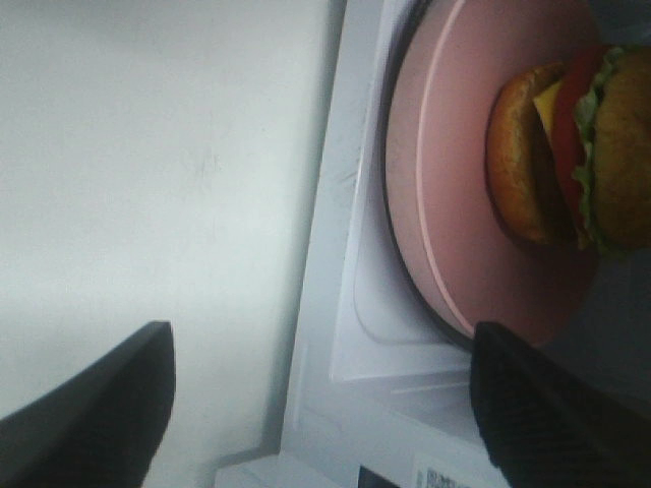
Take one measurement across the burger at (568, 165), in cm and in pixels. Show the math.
True span ≈ 9.8 cm
Edge pixels: (568, 62), (568, 242)
Span in pixels = 242 - 62 = 180 px
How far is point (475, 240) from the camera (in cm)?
27.6
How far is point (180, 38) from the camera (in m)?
0.225
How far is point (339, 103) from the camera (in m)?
0.250
